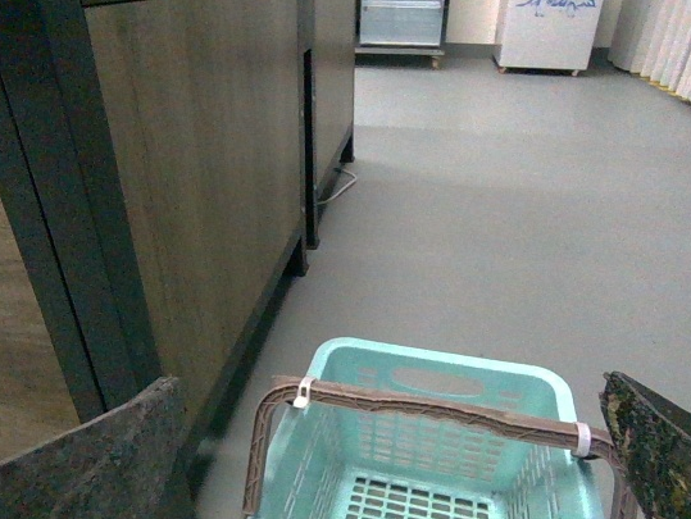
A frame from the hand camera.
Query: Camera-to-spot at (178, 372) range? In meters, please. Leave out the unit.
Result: 0.511
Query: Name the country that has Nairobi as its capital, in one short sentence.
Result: Nairobi is the capital of Kenya.
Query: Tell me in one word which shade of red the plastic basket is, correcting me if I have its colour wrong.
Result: Turquoise
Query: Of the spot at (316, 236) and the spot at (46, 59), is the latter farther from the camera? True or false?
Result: False.
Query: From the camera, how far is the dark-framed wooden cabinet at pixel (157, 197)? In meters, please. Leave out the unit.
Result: 0.439
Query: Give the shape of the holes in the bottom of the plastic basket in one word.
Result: Rectangular
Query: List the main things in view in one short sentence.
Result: There is a plastic basket with a handle, wood-panelled cabinets, a cable on the floor, a white box on casters and a white curtain-like covering.
